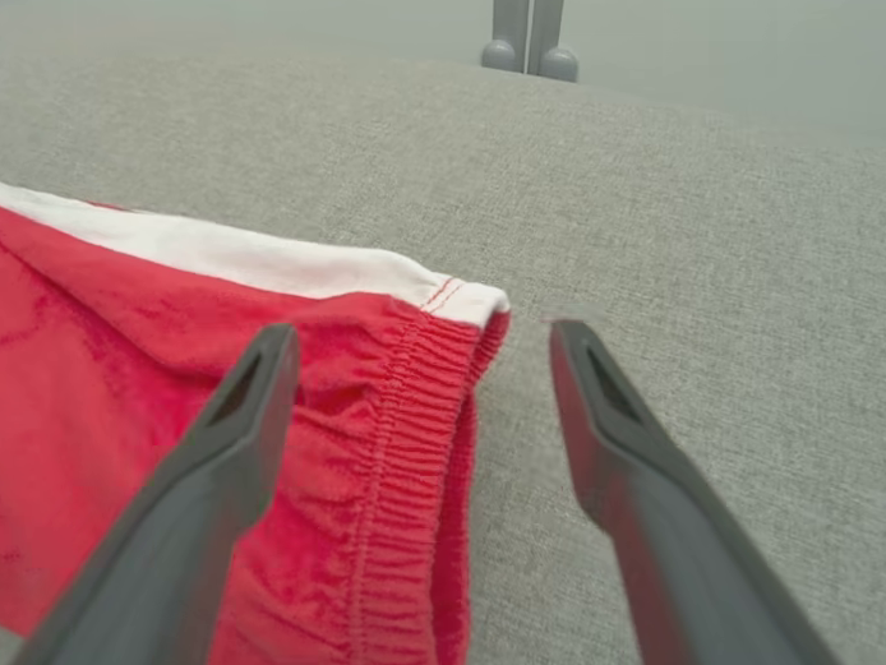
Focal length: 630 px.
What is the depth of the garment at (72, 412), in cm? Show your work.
True size ≈ 13.5 cm
Opposite edges: (20, 632), (120, 210)
Size in the image = √((120 - 20)² + (632 - 210)²) = 434 px
Depth = focal length · true size / size in the image = 630 · 13.5 / 434 = 19.6 cm
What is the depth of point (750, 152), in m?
0.313
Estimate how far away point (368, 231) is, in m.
0.265
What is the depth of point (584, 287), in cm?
23.9
